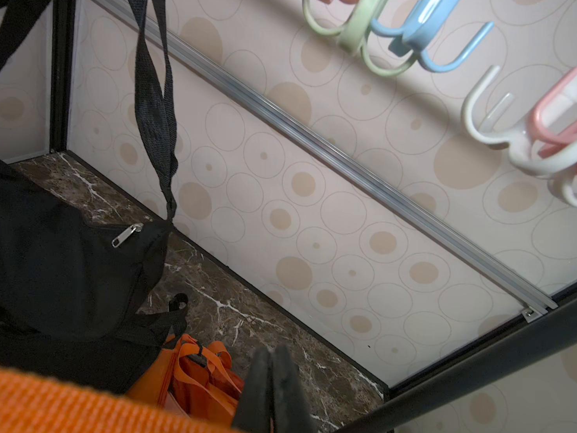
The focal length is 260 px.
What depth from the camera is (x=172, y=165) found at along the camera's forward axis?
214 mm

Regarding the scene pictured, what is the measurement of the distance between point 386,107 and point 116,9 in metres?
0.60

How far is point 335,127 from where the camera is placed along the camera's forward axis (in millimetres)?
544

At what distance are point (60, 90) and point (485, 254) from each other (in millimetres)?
1070

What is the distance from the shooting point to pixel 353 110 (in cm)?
52.1

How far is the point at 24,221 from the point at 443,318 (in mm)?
810

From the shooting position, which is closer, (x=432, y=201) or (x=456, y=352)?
(x=432, y=201)

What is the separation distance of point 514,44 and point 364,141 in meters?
0.25

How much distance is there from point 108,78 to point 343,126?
590 mm

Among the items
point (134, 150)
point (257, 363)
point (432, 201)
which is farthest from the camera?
point (134, 150)

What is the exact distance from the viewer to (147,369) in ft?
1.31

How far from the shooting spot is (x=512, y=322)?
614 mm

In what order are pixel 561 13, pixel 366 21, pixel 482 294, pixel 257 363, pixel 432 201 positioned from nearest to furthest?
pixel 257 363, pixel 366 21, pixel 561 13, pixel 432 201, pixel 482 294

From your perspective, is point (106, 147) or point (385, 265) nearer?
point (385, 265)

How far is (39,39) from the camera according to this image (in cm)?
55.8

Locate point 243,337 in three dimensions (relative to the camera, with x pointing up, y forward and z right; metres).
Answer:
(-0.271, 0.633, -0.110)

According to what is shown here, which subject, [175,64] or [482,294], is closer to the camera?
[175,64]

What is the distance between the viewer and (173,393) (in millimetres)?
410

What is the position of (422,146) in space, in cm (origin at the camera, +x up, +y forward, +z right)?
(12.6, 51.9, 25.5)

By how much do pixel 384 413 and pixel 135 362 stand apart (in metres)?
0.35

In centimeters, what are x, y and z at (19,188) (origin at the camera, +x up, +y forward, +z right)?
(2.9, 27.3, -30.2)

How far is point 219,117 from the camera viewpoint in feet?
1.97

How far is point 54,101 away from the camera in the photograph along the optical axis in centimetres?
65.4
